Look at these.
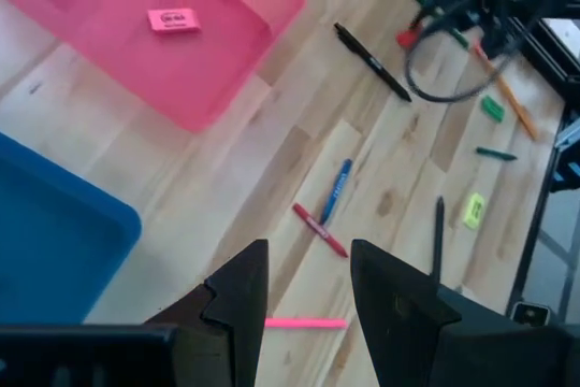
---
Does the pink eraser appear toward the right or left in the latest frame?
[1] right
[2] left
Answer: 2
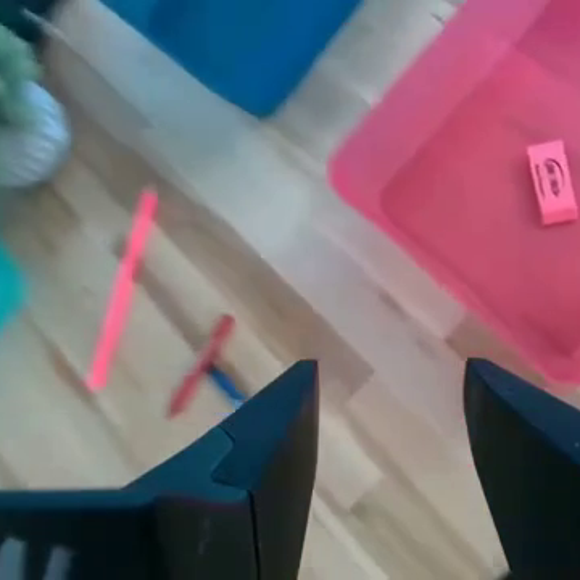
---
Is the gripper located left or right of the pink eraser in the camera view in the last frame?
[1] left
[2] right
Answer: 1
